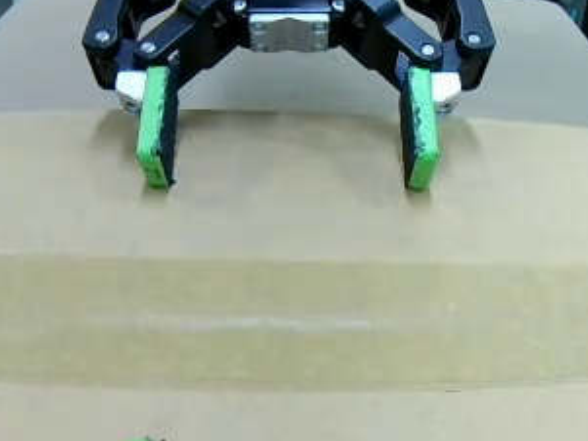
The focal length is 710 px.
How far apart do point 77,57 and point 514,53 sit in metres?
0.386

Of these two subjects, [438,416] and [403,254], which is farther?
[403,254]

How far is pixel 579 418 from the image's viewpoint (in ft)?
0.543

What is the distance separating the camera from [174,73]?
0.846ft

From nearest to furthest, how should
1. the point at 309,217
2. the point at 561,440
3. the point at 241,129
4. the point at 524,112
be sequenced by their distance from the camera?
1. the point at 561,440
2. the point at 309,217
3. the point at 241,129
4. the point at 524,112

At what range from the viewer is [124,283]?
0.205 m

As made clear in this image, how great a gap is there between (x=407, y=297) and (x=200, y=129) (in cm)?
11.8

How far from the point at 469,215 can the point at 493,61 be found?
1.317 ft

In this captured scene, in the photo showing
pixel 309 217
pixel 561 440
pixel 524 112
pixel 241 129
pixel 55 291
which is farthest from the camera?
pixel 524 112

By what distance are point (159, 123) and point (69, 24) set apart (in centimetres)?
46.6

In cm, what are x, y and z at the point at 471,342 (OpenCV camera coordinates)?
(5.0, 3.4, 19.3)

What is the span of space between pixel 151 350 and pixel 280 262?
5.1 centimetres

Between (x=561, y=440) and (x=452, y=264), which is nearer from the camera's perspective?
(x=561, y=440)

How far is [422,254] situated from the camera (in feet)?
0.730

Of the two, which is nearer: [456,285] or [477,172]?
[456,285]

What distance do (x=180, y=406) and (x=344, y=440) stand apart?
0.041 m

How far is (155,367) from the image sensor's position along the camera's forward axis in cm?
17.6

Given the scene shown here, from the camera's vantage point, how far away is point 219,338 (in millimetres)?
188

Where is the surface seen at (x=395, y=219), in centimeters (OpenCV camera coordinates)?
(3.4, -0.1, 23.7)

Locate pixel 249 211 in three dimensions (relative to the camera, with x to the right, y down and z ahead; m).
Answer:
(-0.015, -0.003, 0.236)

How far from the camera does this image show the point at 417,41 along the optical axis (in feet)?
0.830

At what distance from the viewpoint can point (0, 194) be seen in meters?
0.233

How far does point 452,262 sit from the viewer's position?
22.1cm
